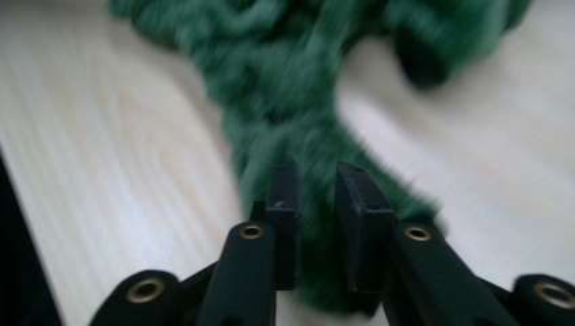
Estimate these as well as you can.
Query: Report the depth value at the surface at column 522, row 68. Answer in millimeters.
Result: 161 mm.
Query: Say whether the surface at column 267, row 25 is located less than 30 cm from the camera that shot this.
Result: Yes.
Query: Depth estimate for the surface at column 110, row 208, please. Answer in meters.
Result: 0.145 m.
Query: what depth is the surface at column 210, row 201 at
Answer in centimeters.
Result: 14.1 cm.
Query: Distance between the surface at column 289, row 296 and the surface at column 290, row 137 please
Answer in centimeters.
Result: 5.7 cm.
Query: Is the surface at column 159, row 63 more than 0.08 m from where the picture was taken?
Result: Yes.
